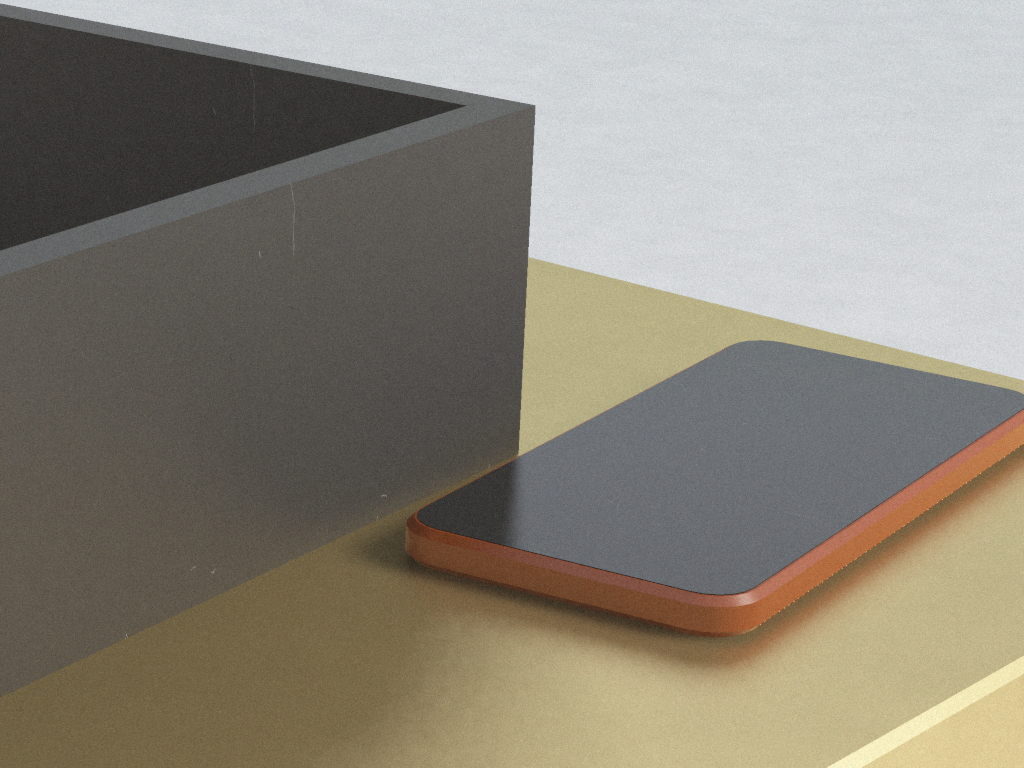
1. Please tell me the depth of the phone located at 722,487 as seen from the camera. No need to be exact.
Approximately 687mm.
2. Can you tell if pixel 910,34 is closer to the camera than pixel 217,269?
No
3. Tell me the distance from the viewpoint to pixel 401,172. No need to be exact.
Roughly 666mm.
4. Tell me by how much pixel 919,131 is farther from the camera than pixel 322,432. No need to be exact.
Approximately 3645mm.
